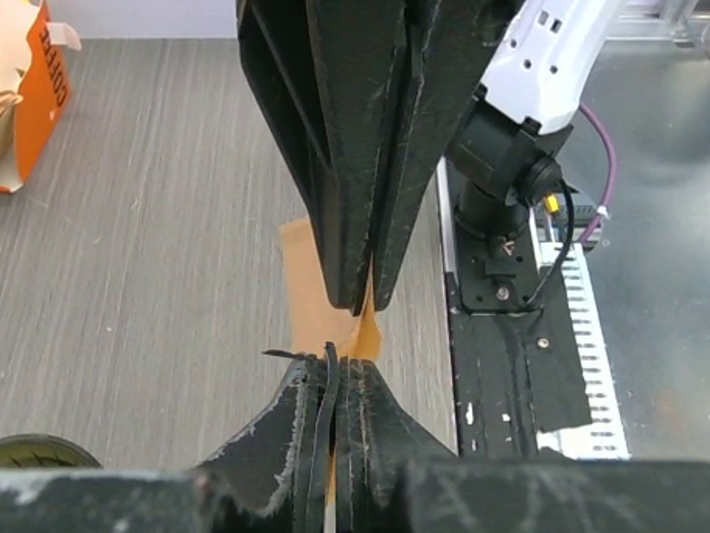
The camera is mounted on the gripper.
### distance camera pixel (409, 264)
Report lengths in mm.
~552 mm

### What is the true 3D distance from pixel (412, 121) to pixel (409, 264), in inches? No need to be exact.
~17 in

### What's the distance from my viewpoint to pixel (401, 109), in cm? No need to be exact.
~13 cm

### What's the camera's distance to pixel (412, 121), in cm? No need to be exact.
~13 cm

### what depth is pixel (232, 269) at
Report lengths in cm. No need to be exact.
~55 cm

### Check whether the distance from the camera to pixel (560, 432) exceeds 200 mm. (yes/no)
yes

